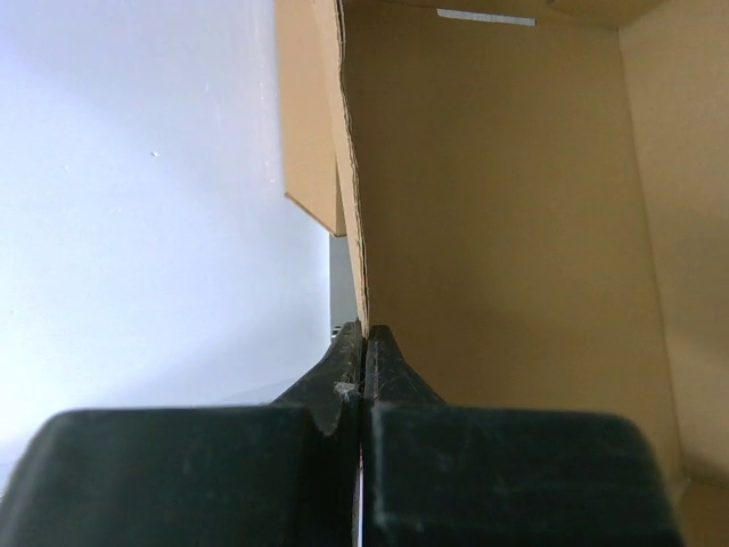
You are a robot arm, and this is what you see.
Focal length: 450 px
[request] Farther one, the spot at x=453, y=130 or the spot at x=662, y=334?
[reply] the spot at x=662, y=334
[request] Is it the spot at x=311, y=195 or the spot at x=386, y=75 that's closer to the camera?
[reply] the spot at x=386, y=75
[request] What's the range from the camera to the spot at x=78, y=124?
[reply] 52.9 cm
